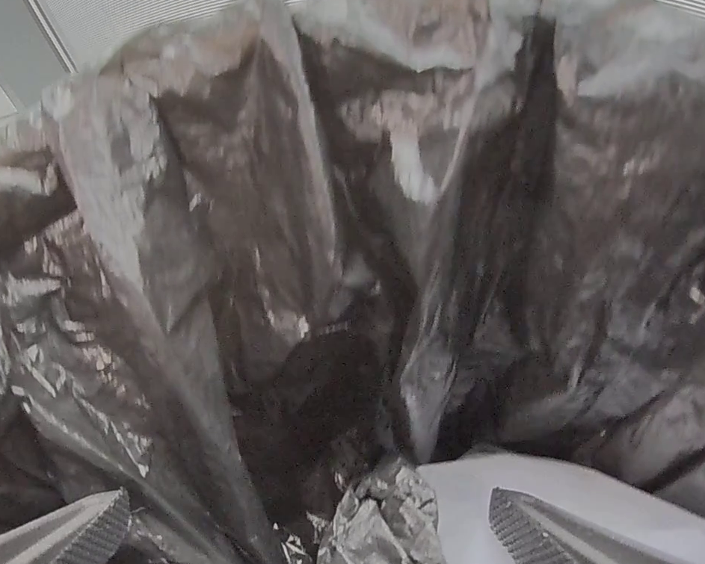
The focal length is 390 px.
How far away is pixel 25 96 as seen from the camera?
65.1 cm

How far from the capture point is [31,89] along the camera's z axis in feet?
2.15

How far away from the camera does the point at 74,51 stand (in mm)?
682

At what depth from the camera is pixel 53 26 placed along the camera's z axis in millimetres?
632

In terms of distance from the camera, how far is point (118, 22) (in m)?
0.59
